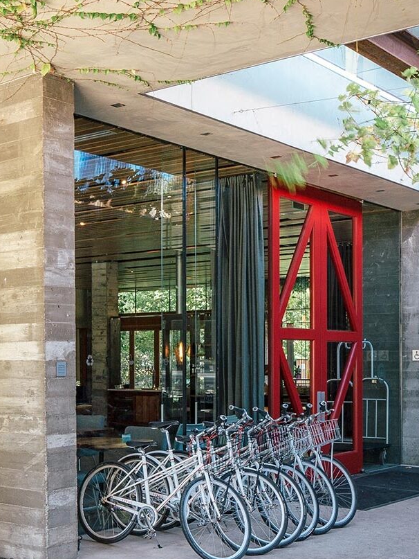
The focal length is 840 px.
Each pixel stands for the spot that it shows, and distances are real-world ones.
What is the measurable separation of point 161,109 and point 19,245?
1.49 metres

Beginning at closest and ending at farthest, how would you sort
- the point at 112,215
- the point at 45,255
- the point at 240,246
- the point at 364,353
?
the point at 45,255 < the point at 112,215 < the point at 240,246 < the point at 364,353

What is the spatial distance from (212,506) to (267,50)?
2.87 meters

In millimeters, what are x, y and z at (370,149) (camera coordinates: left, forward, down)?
(-1436, 7503, -1161)

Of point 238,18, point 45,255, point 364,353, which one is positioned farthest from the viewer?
point 364,353

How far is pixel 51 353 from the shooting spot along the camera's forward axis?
5.38 meters

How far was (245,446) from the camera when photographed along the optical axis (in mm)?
5884

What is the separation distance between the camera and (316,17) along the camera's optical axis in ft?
15.0

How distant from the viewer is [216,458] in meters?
5.75

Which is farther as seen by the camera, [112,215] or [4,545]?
[112,215]

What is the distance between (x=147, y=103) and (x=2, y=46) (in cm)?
130

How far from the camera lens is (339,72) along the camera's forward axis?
8.04 meters

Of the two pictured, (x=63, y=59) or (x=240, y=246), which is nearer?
(x=63, y=59)

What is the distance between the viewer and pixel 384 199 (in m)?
9.92

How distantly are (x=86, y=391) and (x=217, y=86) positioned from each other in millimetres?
2506

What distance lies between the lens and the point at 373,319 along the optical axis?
10700 mm

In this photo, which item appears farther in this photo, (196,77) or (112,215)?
(112,215)

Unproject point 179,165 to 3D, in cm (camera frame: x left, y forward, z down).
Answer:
(26, 731, -99)

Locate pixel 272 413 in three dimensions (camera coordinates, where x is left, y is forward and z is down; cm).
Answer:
(-61, 822, 131)

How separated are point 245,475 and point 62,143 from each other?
2.56 metres

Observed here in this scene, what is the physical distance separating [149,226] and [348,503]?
293cm

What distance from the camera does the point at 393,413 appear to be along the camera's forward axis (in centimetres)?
1054

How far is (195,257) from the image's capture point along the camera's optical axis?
7497mm
